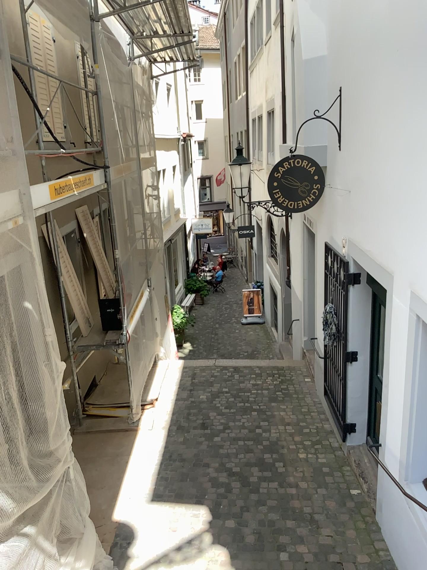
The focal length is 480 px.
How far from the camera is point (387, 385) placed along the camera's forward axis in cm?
350

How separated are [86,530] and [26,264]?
7.11ft

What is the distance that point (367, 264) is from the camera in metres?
4.21

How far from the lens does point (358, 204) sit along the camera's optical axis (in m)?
4.14

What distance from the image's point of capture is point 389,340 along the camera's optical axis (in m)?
3.45

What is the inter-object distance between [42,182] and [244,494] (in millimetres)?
3405

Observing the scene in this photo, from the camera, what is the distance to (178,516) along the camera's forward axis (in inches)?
170

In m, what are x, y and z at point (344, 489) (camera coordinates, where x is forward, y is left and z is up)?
(4.67, -1.28, -2.03)

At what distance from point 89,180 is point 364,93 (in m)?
2.46

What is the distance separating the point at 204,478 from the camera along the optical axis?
494 cm

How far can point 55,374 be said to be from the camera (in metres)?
3.07

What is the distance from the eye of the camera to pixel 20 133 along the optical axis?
109 inches

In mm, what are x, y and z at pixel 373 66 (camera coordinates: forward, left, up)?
(3523, -1181, 1604)

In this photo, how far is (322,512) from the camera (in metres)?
4.33

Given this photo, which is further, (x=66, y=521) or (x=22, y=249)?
(x=66, y=521)

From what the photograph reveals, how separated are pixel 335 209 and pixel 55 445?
3422mm

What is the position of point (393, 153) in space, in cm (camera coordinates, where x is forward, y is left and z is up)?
(319, -120, 87)

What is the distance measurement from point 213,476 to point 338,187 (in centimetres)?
323

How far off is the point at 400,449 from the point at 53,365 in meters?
2.47
